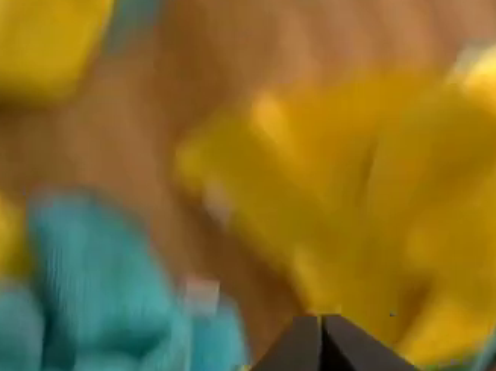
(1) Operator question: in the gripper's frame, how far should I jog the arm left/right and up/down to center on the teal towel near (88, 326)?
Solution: Left 10.1cm, then down 5.9cm.
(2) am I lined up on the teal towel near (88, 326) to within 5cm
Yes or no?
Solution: No.
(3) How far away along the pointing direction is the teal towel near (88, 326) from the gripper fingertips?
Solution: Approx. 10.8cm.
